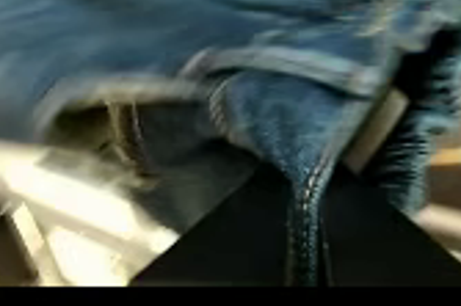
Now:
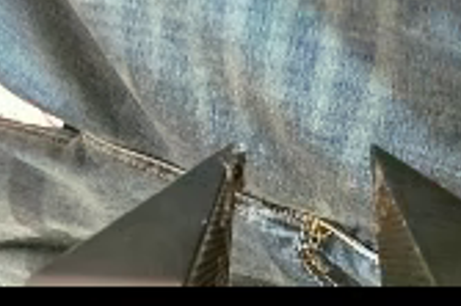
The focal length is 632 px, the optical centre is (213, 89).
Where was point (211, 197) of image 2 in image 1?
on the gripper
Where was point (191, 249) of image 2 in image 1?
on the gripper
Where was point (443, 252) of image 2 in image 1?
on the gripper
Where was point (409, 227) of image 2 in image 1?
on the gripper
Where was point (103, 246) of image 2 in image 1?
on the gripper
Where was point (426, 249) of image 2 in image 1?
on the gripper
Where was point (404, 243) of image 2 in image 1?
on the gripper
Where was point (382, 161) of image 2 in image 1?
on the gripper
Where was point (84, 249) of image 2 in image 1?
on the gripper
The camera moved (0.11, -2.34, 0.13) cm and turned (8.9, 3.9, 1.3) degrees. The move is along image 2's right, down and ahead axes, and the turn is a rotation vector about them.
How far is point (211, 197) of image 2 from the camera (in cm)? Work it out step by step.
Same point in image 1: it moves with the camera, so can't triangulate
Estimated depth ~ 13.0 cm
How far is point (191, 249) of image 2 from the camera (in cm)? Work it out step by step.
Same point in image 1: it moves with the camera, so can't triangulate
Estimated depth ~ 11.4 cm
